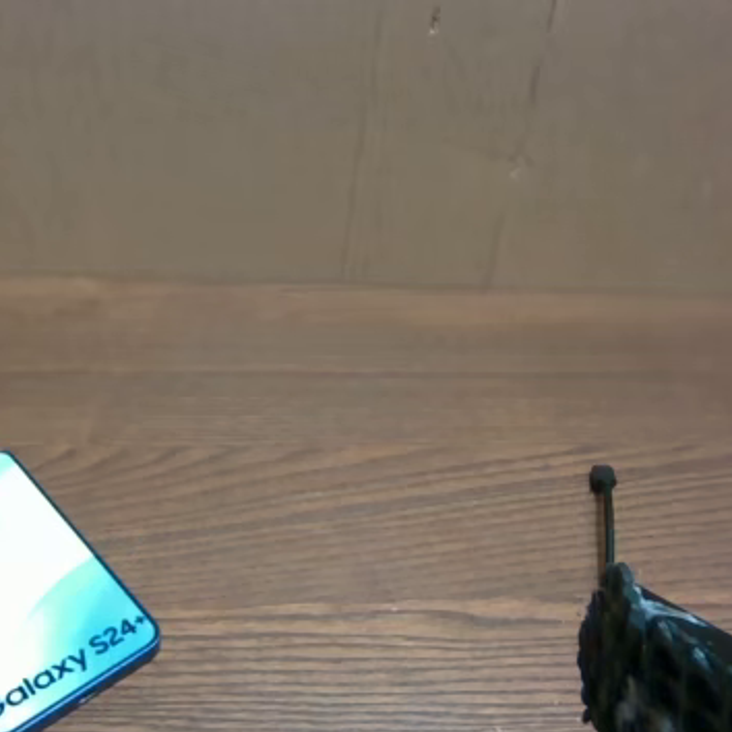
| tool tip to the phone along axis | 13.2 centimetres. |
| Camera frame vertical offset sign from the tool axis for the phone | Down. |
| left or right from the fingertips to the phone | Left. |
